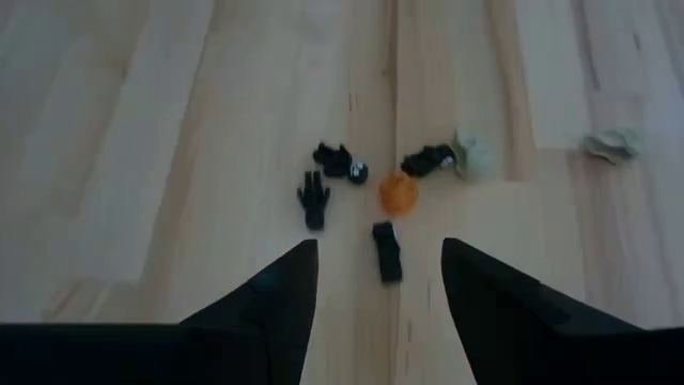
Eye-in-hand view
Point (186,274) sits 19.2 centimetres from the camera.
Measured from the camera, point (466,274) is 8.7 centimetres away.
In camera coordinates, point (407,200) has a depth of 20.0 centimetres.
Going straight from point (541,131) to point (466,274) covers 19.1 centimetres.
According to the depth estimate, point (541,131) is 23.4 centimetres from the camera.
